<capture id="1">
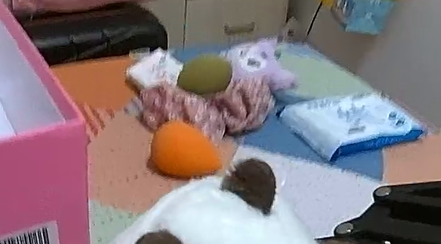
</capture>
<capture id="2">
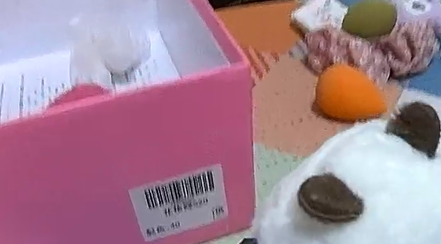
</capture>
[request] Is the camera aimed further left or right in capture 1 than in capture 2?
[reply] right
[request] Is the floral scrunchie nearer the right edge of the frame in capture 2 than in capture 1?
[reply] yes
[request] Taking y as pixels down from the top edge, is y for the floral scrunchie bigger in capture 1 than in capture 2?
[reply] yes
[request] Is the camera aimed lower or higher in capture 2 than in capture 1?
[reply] lower
